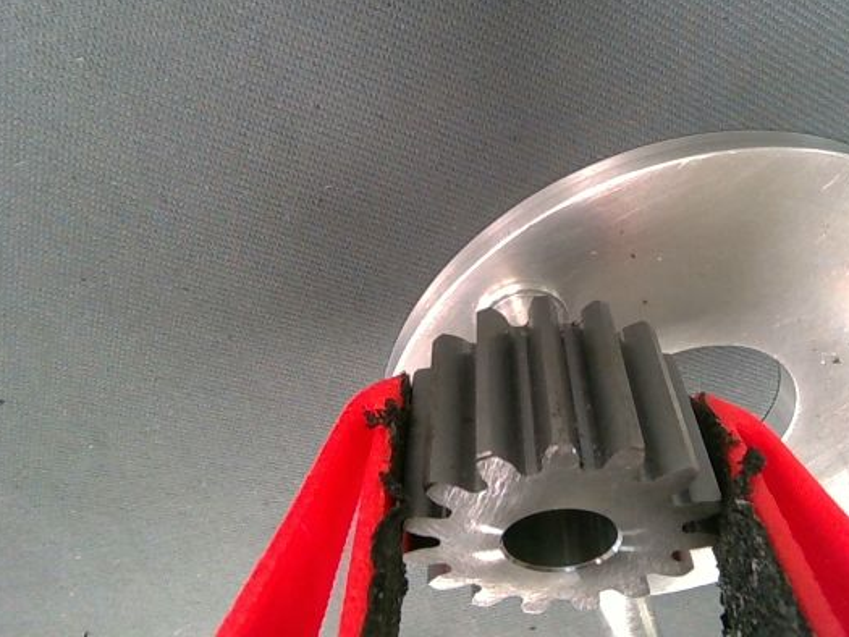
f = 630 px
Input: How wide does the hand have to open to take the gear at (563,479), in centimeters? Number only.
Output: 3.8
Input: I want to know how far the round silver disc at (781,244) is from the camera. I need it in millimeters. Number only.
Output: 115
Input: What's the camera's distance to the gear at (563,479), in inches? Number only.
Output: 2.9
